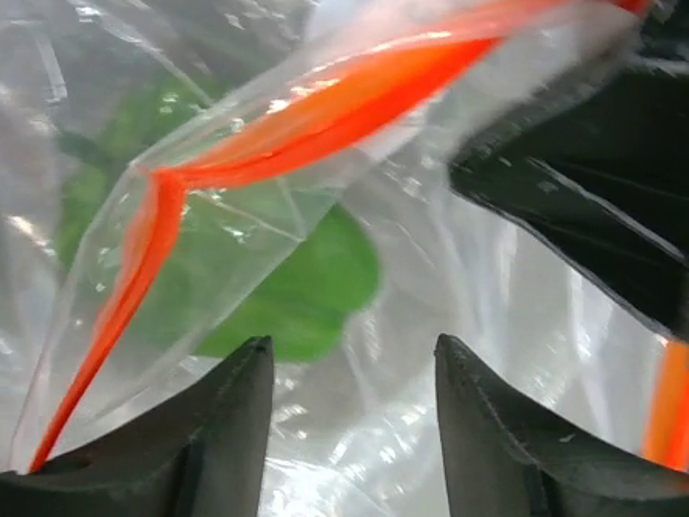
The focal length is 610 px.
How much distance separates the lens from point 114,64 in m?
0.196

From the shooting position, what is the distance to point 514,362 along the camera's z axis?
288 millimetres

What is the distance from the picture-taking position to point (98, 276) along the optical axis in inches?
8.19

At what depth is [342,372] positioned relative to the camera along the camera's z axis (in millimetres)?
251

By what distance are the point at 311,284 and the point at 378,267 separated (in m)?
0.029

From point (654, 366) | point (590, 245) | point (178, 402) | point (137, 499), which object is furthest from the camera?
point (654, 366)

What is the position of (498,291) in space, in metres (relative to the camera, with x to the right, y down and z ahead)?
(0.070, 0.015, 0.274)

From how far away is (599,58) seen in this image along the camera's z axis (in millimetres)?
112

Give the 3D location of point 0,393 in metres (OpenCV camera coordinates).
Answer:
(-0.117, 0.046, 0.205)

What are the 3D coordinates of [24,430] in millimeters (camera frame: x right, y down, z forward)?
(-112, 60, 211)

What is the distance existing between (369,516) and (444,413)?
169 millimetres

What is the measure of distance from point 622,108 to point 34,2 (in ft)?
0.553

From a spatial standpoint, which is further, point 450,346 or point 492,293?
point 492,293

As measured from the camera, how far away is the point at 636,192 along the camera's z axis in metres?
0.128

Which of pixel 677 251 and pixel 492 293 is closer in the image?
pixel 677 251

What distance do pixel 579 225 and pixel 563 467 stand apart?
0.088 m

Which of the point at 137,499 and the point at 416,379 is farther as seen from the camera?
the point at 416,379

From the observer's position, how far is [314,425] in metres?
0.253

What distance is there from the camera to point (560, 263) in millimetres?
284

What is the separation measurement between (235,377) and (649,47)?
0.296 ft

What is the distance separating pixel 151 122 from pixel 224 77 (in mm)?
29

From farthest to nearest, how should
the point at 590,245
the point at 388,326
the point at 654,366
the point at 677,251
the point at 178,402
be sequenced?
the point at 654,366, the point at 388,326, the point at 590,245, the point at 677,251, the point at 178,402

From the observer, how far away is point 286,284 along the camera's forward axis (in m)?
0.229
